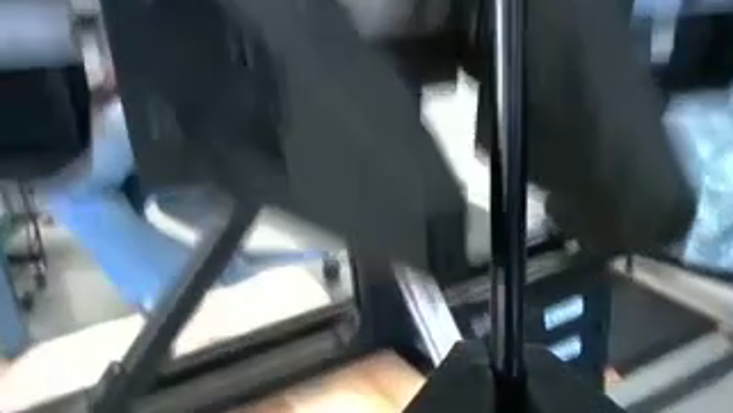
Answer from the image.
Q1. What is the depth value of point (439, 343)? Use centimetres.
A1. 52 centimetres

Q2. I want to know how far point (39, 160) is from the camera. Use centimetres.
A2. 14 centimetres

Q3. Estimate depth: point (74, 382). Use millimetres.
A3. 555 millimetres

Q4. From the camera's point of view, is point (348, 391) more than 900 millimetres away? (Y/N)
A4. N

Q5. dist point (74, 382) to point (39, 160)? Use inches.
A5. 18 inches

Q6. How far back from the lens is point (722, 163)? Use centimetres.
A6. 202 centimetres

